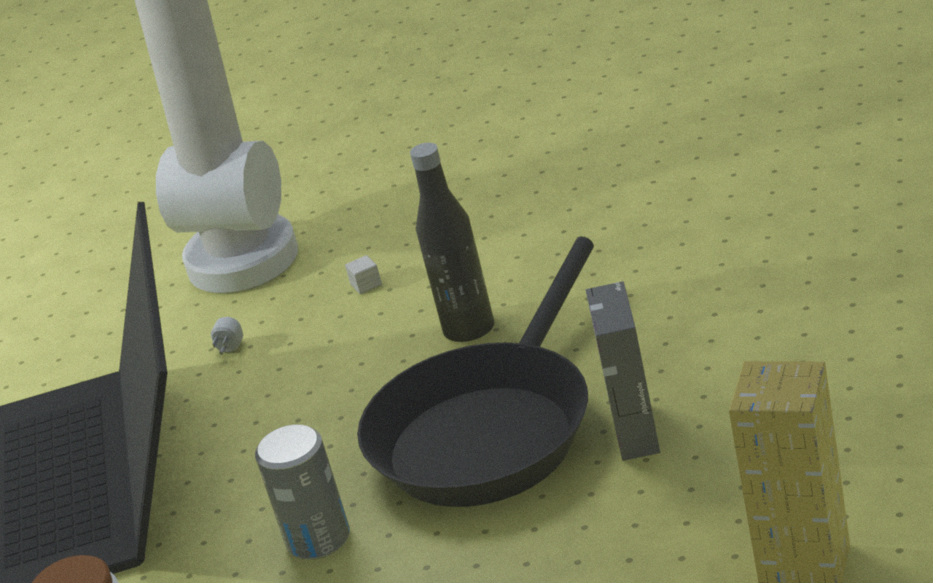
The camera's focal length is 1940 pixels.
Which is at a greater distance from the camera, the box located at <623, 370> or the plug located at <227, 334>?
plug
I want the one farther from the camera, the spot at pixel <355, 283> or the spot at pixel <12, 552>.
spot at pixel <355, 283>
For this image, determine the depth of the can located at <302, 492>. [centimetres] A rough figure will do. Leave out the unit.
185
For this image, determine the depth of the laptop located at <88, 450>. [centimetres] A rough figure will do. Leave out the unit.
212
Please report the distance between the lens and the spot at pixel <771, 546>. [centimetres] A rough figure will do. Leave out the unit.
169
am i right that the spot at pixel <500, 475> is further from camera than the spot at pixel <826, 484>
yes
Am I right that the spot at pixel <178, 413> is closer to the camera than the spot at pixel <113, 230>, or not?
yes
